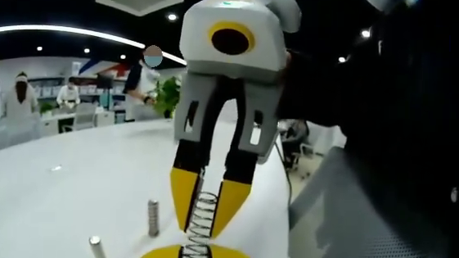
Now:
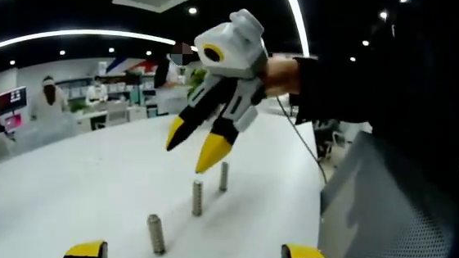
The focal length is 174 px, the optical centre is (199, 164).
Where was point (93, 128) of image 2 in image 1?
[60, 130]
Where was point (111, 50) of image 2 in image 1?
[87, 50]
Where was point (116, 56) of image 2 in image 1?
[91, 58]
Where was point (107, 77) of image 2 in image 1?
[79, 78]
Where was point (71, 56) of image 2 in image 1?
[47, 53]
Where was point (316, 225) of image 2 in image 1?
[284, 245]
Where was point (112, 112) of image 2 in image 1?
[80, 115]
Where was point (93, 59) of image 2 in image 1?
[68, 58]
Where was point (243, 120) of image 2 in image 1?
moved
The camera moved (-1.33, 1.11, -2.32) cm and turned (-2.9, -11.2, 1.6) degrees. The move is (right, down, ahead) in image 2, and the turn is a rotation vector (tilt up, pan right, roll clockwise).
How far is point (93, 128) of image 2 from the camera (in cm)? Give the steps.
Match in image 1: (60, 130)
Lens distortion: too large to triangulate
Estimated depth ≈ 260.2 cm
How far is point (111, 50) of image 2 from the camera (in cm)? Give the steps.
Match in image 1: (87, 50)
Lens distortion: too large to triangulate
Estimated depth ≈ 366.0 cm
